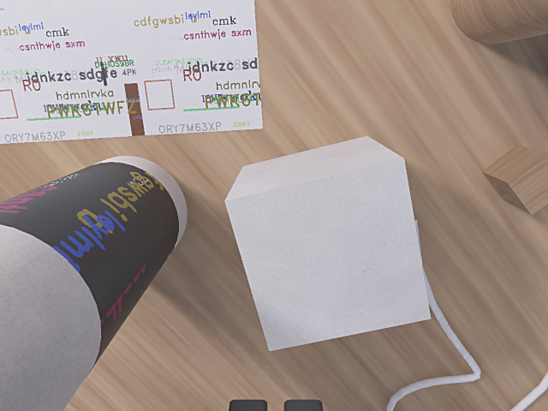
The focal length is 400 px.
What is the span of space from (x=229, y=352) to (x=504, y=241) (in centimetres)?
14.0

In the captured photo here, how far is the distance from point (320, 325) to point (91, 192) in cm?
8.4

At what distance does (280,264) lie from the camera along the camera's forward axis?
0.414 feet

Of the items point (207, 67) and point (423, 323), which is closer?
point (207, 67)

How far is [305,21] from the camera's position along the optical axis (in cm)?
15.6

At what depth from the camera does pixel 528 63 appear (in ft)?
0.518

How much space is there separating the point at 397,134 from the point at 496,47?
0.049m

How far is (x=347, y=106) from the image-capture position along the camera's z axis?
0.540 feet

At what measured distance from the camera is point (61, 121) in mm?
169

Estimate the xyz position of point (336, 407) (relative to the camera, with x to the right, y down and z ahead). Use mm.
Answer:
(33, 104, 208)

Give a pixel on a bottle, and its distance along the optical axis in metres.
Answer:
(60, 284), 0.085 metres

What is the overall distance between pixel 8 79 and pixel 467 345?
24.0 cm

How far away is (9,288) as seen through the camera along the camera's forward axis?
0.076m

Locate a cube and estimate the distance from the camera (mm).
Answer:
(329, 242), 124 mm

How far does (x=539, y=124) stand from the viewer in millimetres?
164

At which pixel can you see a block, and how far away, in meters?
(527,178), 0.151 meters

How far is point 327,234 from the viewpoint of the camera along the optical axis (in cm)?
12.3

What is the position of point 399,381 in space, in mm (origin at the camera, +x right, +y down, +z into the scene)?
(63, 89, 203)

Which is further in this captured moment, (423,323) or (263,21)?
(423,323)
